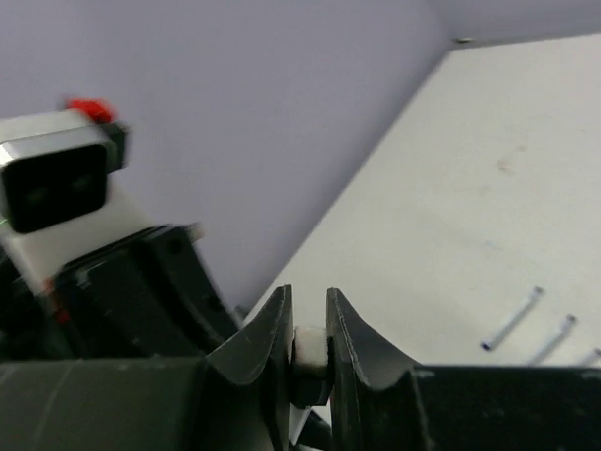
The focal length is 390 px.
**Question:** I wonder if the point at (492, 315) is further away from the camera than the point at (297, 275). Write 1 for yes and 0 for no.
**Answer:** 0

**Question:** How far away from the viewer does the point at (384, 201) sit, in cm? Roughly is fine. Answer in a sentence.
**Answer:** The distance between the lens and the point at (384, 201) is 68 centimetres.

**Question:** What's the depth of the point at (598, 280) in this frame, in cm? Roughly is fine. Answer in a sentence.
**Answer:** The distance between the lens and the point at (598, 280) is 37 centimetres.

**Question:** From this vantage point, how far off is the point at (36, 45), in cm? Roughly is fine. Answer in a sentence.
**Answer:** The estimated depth of the point at (36, 45) from the camera is 58 centimetres.

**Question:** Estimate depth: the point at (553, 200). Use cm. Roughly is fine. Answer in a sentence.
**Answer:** The camera is separated from the point at (553, 200) by 45 centimetres.

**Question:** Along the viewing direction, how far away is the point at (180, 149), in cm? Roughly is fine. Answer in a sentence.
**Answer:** From the lens, the point at (180, 149) is about 69 centimetres away.

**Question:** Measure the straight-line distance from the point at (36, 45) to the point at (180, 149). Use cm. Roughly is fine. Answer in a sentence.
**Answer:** From the point at (36, 45) to the point at (180, 149) it is 24 centimetres.

